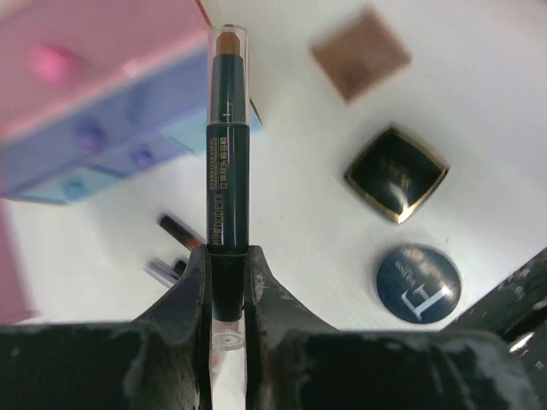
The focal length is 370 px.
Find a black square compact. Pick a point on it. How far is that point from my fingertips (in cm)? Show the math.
Where the fingertips would meet: pixel (231, 252), depth ≈ 14.9 cm
Black square compact: pixel (395, 174), depth ≈ 30.9 cm
Ahead = object depth - fingertip depth = 30.9 - 14.9 = 16.0 cm
Right of the fingertips ≈ 13.5 cm
Down from the fingertips ≈ -4.5 cm
Distance = sqrt(ahead^2 + right^2 + down^2) = sqrt(16.0^2 + 13.5^2 + (-4.5)^2) = 21.4 cm
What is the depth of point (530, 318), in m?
0.302
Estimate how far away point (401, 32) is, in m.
0.334
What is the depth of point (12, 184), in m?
0.293
